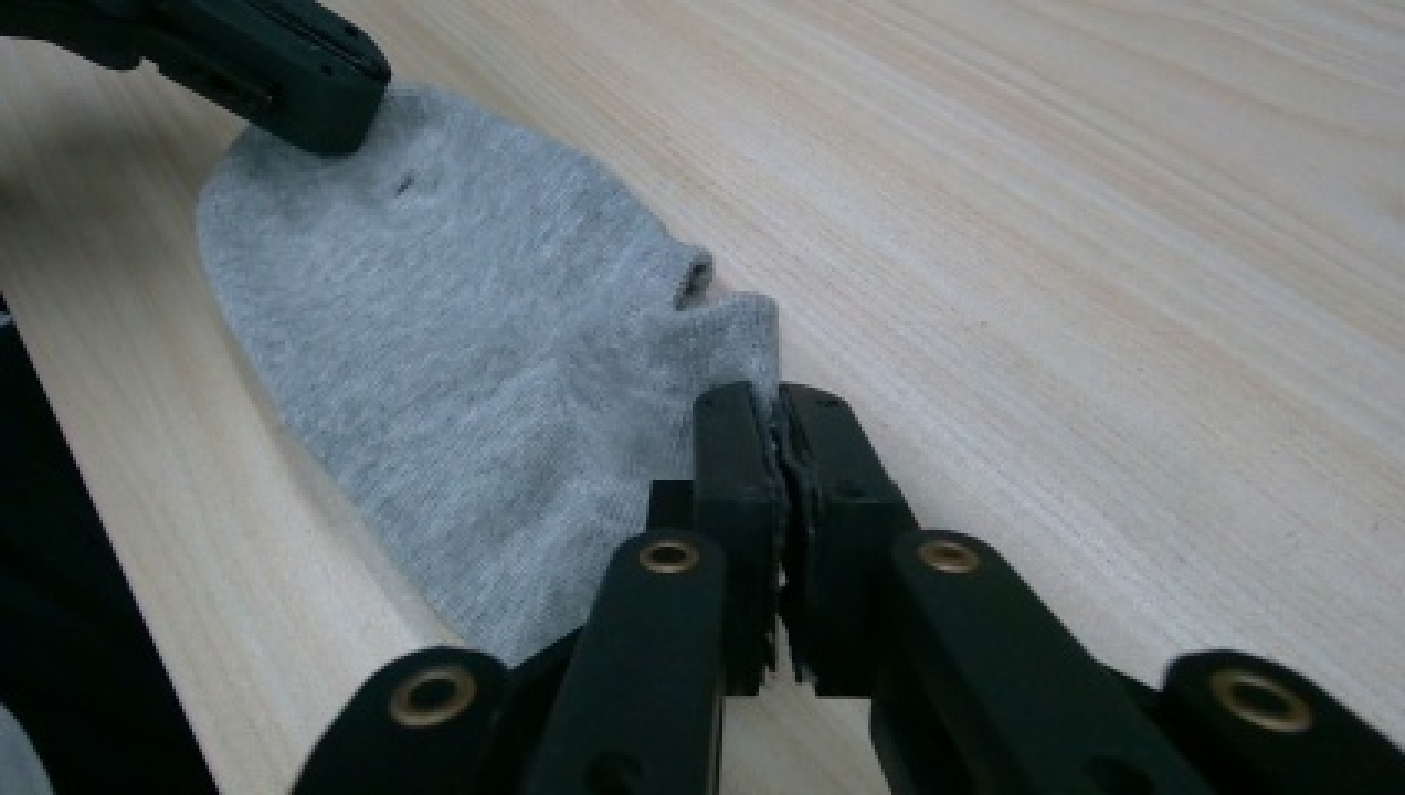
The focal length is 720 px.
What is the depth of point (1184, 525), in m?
0.125
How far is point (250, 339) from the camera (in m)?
0.158
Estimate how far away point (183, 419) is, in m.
0.162
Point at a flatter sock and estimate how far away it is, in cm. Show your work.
Position in the image: (485, 336)
Edges: (332, 475), (592, 161)
Span in the image = √((592 − 332)² + (475 − 161)²) = 408 px
True span ≈ 8.8 cm
Distance = focal length × true span / span in the image = 720 × 8.8 / 408 = 15.5 cm
